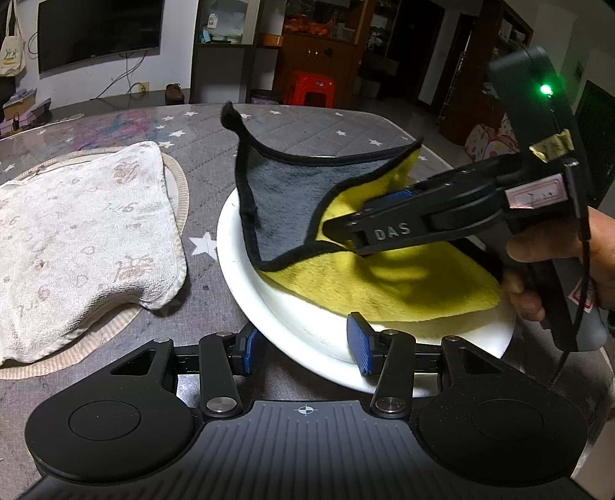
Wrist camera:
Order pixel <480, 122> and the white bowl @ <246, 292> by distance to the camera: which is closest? The white bowl @ <246, 292>
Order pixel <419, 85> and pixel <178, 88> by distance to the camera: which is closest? Pixel <178, 88>
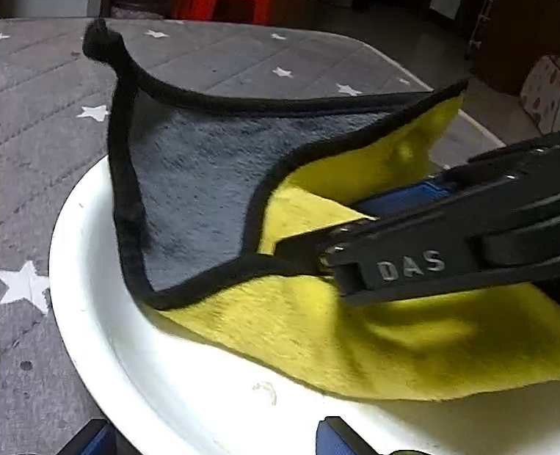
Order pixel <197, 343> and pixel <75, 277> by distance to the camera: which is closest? Pixel <75, 277>
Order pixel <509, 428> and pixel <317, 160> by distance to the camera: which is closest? Pixel <509, 428>
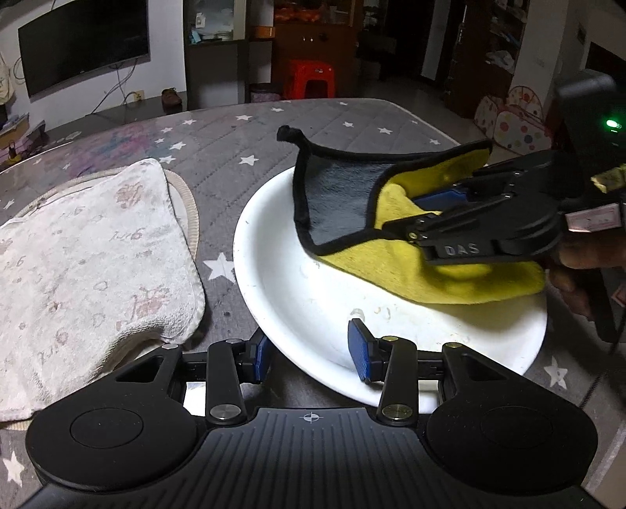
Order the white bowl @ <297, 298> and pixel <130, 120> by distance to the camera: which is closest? The white bowl @ <297, 298>
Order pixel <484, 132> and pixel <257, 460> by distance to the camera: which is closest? Pixel <257, 460>
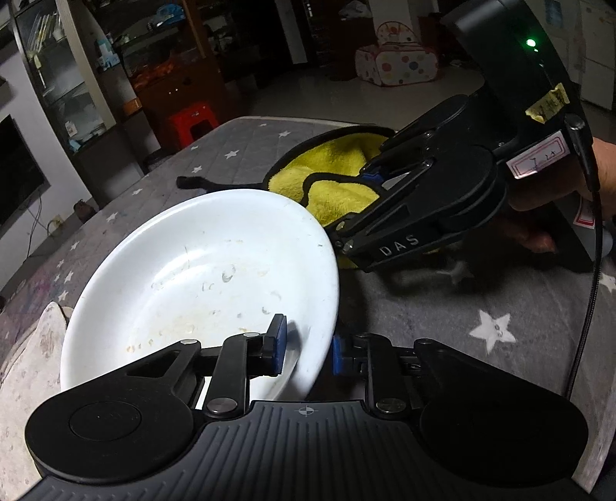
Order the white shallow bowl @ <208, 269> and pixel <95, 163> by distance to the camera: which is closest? The white shallow bowl @ <208, 269>
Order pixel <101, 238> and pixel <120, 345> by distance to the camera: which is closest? Pixel <120, 345>
